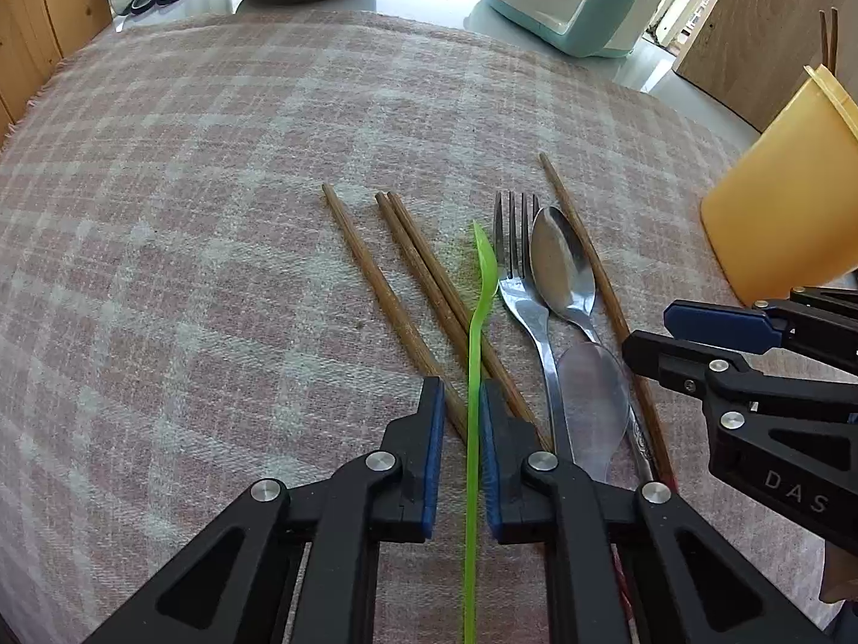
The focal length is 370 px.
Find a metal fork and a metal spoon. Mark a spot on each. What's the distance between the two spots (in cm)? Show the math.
Metal fork: at (520, 289), depth ≈ 15.5 cm
Metal spoon: at (562, 271), depth ≈ 15.4 cm
Difference across the image ≈ 2.0 cm
Depth difference = 15.5 - 15.4 = 0.1 cm
Total distance = √(difference across the image² + depth difference²) = √(2.0² + 0.1²) = 2.0 cm
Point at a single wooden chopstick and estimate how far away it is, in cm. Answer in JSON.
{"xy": [380, 289], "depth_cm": 14.1}
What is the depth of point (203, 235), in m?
0.134
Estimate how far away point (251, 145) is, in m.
0.156
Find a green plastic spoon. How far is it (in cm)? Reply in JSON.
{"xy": [484, 300], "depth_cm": 14.5}
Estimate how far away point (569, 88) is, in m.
0.236
